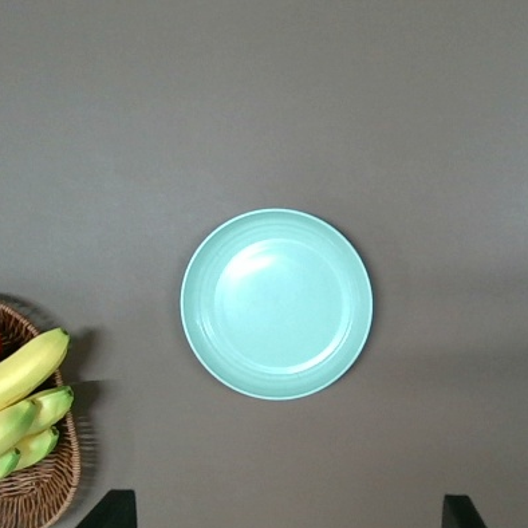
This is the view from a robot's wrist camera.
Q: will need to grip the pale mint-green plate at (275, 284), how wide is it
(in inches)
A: 8in
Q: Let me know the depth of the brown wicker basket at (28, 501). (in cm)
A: 59cm
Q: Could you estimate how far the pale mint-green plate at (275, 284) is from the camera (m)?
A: 0.55m
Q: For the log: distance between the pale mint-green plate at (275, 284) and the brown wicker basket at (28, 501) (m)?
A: 0.38m
